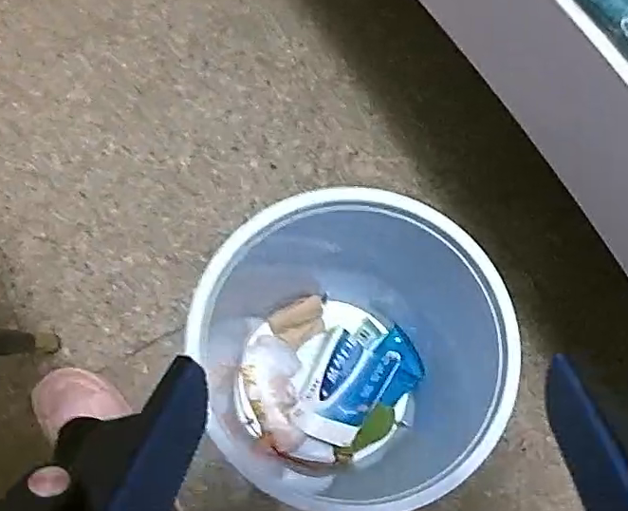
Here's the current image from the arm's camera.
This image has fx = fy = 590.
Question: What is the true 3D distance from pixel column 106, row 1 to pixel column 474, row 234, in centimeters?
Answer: 65.2 centimeters

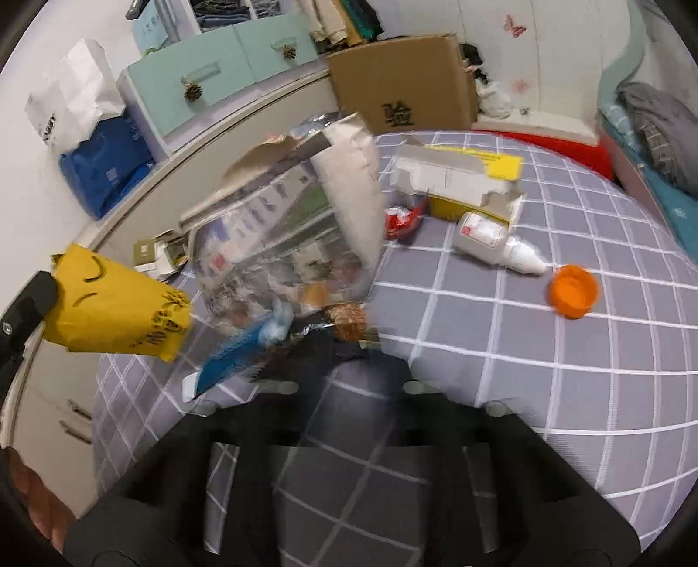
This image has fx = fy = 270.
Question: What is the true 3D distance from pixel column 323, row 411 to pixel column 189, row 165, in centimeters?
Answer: 59.5 centimeters

